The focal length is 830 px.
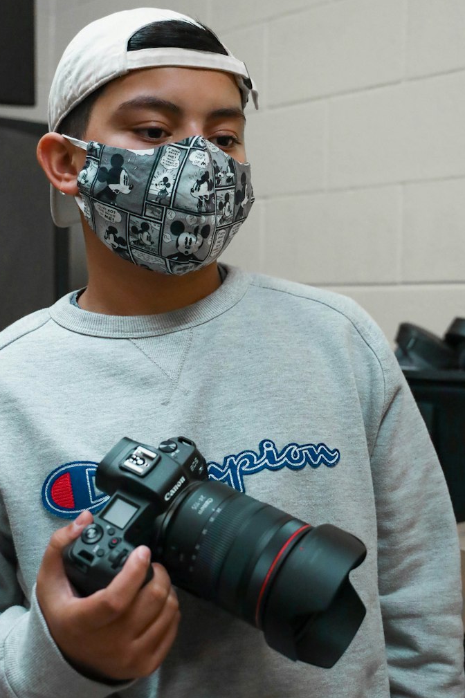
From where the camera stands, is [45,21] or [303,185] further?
[45,21]

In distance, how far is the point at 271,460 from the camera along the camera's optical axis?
824mm

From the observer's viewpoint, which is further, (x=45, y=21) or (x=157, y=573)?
(x=45, y=21)

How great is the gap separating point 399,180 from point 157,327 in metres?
1.12

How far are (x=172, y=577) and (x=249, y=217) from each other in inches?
62.0

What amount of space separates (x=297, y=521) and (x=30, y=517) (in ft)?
0.88

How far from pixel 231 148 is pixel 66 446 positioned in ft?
1.22

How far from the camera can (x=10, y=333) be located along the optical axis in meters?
0.89

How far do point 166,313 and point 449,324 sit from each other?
3.40ft

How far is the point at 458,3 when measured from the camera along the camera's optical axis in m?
1.72

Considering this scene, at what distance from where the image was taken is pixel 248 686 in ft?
2.57

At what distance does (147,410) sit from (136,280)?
0.50ft

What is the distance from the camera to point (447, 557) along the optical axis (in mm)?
899

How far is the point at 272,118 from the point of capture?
83.3 inches

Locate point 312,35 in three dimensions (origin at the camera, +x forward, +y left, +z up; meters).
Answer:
(2.01, -0.20, 0.77)

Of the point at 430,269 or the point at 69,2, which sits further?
the point at 69,2

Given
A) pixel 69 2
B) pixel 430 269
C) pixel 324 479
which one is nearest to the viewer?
pixel 324 479

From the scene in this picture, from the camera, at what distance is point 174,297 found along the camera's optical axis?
2.96 ft

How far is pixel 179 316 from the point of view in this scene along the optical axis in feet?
2.92

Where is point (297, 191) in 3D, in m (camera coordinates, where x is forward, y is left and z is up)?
(2.07, -0.16, 0.40)

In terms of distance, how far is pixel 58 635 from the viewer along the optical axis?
698 mm

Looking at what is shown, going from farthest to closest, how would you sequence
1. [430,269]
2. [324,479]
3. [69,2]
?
[69,2] > [430,269] > [324,479]

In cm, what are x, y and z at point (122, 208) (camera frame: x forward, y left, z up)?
(87, 12, 15)
